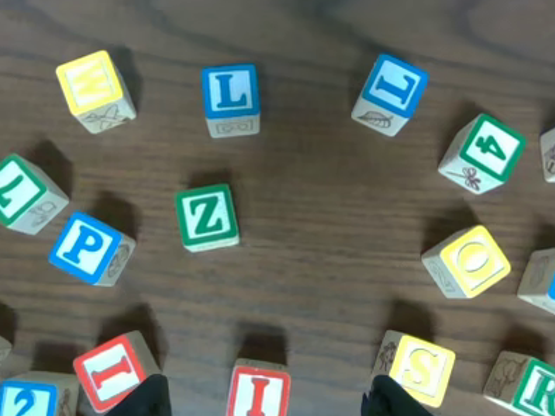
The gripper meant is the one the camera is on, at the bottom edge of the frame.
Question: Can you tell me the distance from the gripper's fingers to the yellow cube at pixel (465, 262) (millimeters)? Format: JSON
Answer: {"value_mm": 183}

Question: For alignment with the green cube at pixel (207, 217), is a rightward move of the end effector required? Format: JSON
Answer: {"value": false}

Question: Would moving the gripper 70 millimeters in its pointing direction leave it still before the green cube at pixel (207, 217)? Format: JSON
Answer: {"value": true}

